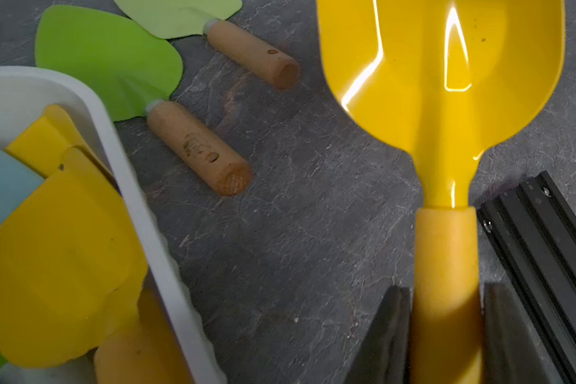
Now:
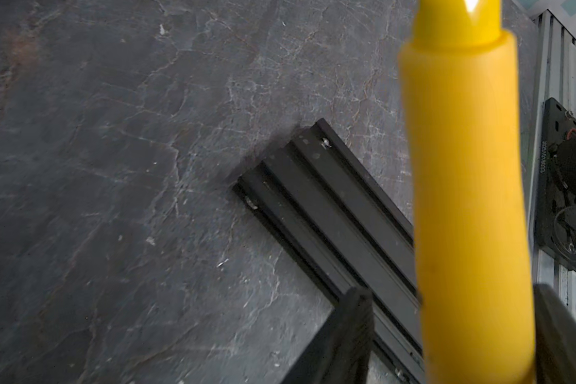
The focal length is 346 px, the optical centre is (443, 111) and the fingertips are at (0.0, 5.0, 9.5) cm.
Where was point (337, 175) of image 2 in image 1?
[554, 222]
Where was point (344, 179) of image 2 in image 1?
[560, 227]
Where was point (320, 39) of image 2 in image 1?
[547, 106]
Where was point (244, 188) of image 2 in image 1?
[484, 214]
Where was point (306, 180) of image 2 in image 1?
[529, 219]
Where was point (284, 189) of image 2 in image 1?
[512, 222]
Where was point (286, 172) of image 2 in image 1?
[515, 209]
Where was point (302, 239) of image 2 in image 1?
[522, 267]
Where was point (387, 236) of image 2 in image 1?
out of view
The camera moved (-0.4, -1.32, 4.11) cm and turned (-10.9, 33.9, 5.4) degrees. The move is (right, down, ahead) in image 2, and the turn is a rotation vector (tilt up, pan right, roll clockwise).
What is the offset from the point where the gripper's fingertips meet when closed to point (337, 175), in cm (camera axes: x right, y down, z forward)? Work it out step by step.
In image 1: (554, 222)
Lens distortion: small, but non-square pixels can throw off triangulation
Estimated depth ≈ 21.2 cm
Right of the camera ≈ -6.5 cm
Down from the camera ≈ 3.7 cm
Offset = (right, down, depth) - fingertips = (-6.5, 3.7, 21.2) - (0.0, 5.0, 9.5) = (-6.5, -1.3, 11.7) cm
Between the fingers? no
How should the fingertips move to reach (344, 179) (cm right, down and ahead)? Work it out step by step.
In image 1: (560, 227)
Lens distortion: small, but non-square pixels can throw off triangulation
Estimated depth ≈ 21.3 cm
Right of the camera ≈ -6.1 cm
Down from the camera ≈ 3.9 cm
Offset = (right, down, depth) - fingertips = (-6.1, 3.9, 21.3) - (0.0, 5.0, 9.5) = (-6.1, -1.1, 11.8) cm
Between the fingers? no
